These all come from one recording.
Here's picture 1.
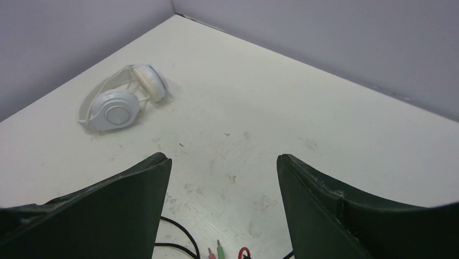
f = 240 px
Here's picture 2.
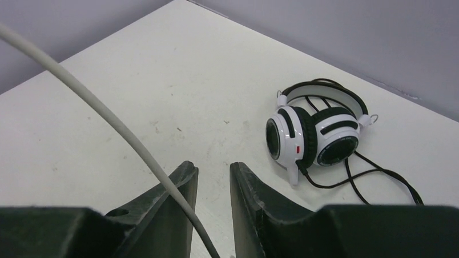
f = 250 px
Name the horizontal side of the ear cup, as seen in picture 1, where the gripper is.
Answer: Right
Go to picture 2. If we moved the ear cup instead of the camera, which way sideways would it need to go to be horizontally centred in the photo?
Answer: Left
